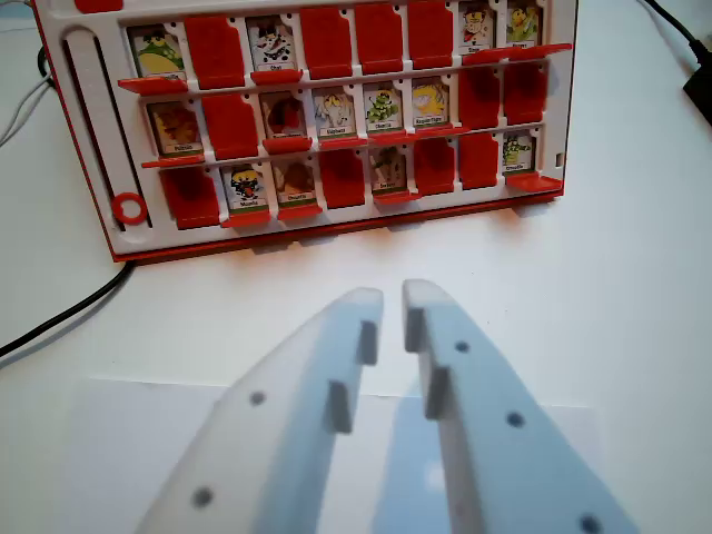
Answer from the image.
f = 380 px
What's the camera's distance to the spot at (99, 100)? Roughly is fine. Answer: approximately 21 cm
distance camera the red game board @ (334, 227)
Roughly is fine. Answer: approximately 26 cm
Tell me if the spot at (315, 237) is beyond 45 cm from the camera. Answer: no
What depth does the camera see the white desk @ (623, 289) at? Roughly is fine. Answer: approximately 26 cm
